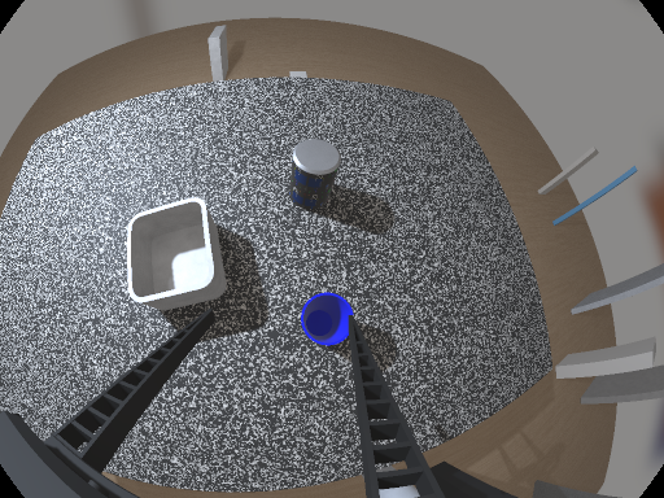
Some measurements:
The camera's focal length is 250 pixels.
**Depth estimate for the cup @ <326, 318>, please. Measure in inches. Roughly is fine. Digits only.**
15

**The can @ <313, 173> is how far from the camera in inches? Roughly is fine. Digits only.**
13

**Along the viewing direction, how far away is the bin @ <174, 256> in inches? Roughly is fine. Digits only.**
14

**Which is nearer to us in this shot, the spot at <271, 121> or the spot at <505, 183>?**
spot at <271, 121>

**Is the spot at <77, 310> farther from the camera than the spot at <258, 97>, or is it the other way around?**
spot at <258, 97>

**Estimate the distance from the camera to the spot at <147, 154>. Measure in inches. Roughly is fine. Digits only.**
16

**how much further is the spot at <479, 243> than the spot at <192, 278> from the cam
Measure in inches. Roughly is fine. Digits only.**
6

